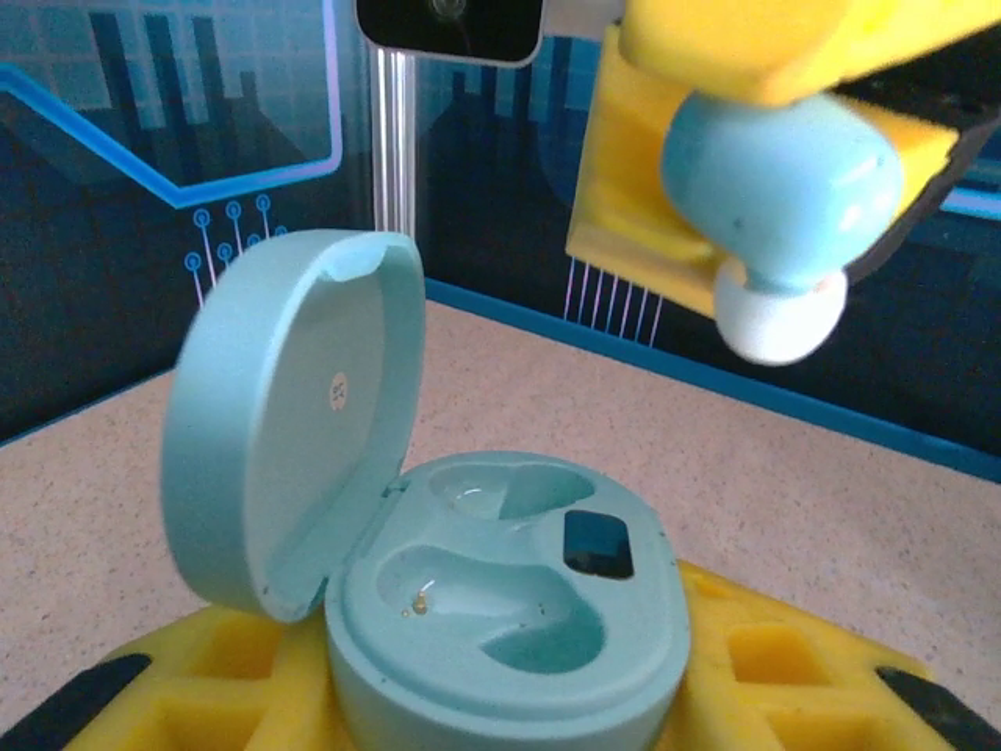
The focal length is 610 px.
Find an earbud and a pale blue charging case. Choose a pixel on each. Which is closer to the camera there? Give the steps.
Earbud: at (793, 186), depth ~ 4.7 cm
Pale blue charging case: at (498, 590), depth ~ 6.8 cm
Compare the depths: 4.7 < 6.8
Closer: earbud
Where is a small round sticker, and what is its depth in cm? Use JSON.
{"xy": [338, 387], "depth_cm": 8.2}
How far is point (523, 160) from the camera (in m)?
0.691
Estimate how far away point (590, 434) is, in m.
0.536
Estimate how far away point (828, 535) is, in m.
0.443
